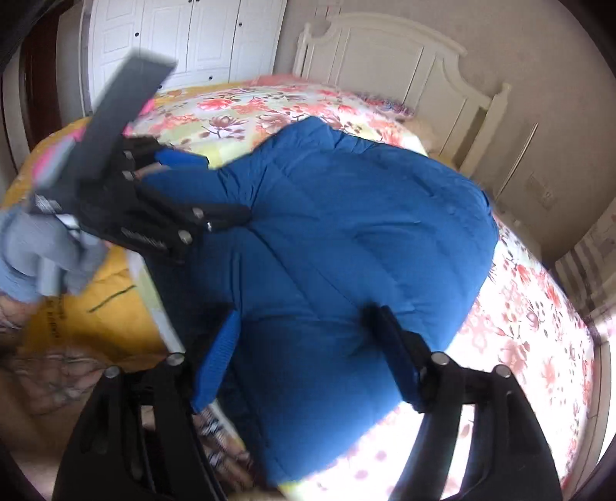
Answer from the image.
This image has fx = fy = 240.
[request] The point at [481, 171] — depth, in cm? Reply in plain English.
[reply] About 88.2 cm.
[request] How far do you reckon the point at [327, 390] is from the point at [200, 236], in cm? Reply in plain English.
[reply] The distance is about 11.5 cm.
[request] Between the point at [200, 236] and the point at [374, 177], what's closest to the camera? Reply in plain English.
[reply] The point at [200, 236] is closest.
